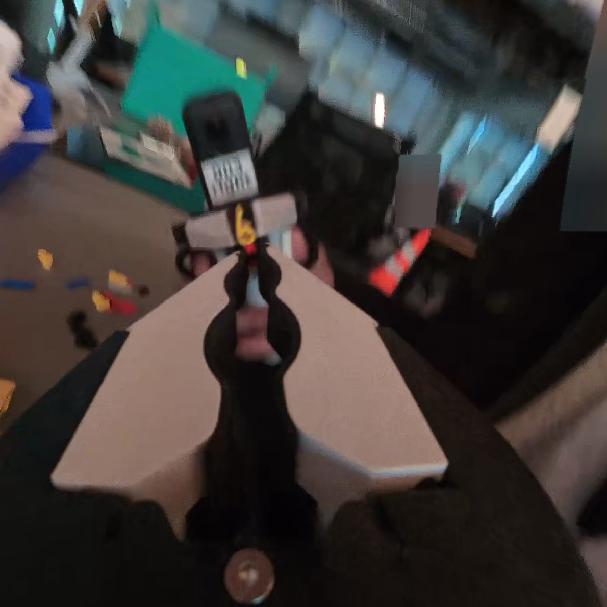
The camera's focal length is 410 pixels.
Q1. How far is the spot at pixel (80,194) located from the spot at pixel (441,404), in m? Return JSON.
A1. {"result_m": 0.564}

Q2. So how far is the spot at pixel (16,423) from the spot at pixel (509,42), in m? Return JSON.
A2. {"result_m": 6.321}

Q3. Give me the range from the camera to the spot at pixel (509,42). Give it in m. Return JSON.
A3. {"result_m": 5.032}

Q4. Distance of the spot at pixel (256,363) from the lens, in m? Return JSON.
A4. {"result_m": 0.351}

